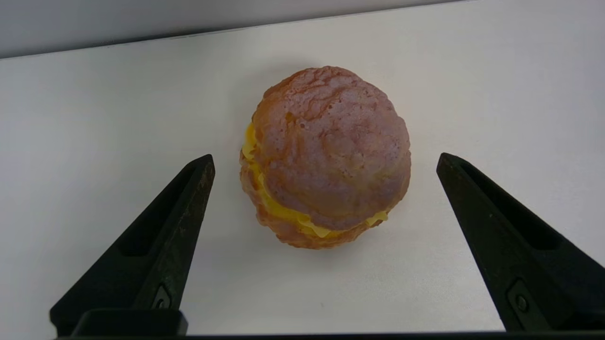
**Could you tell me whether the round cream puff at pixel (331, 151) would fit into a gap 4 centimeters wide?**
No

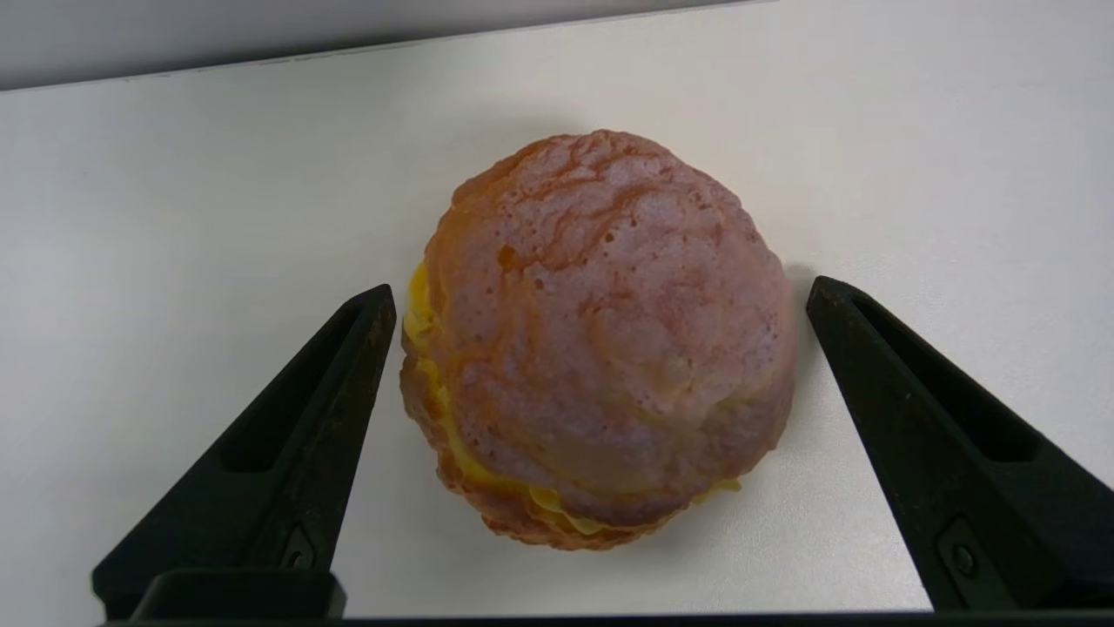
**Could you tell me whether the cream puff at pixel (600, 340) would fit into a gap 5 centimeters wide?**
No

